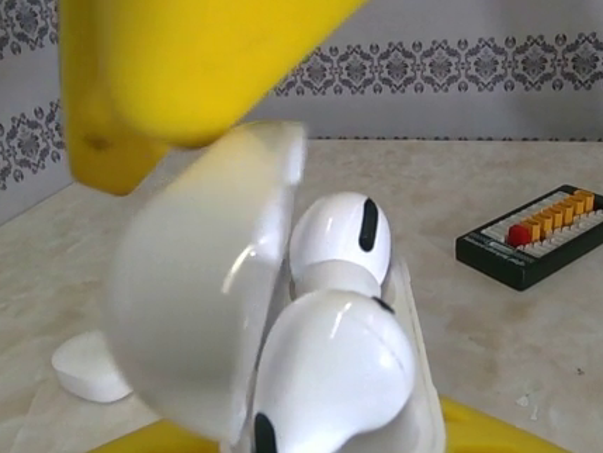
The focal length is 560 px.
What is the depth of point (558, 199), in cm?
48.0
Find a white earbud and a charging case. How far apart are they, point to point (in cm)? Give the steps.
White earbud: pixel (333, 381), depth ≈ 5.3 cm
Charging case: pixel (197, 297), depth ≈ 5.7 cm
Offset across the image ≈ 1.6 cm
Depth offset = 5.7 - 5.3 = 0.4 cm
Distance = √(offset across the image² + depth offset²) = √(1.6² + 0.4²) = 1.6 cm
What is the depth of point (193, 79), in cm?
6.9
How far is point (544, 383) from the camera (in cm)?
32.1
